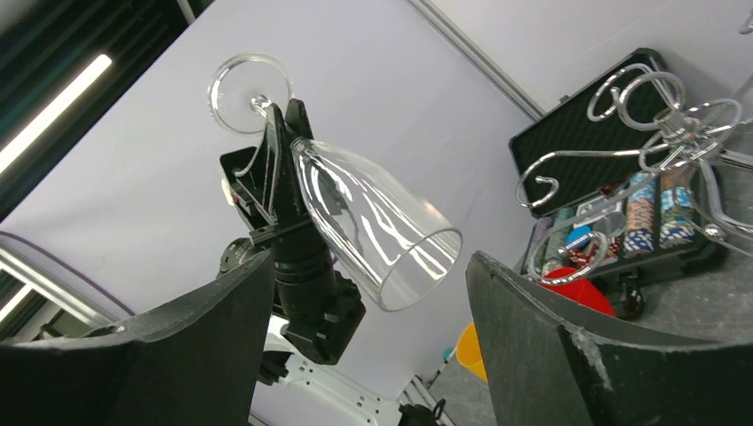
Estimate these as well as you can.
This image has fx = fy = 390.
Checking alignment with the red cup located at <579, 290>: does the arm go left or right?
Right

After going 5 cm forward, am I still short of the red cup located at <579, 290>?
Yes

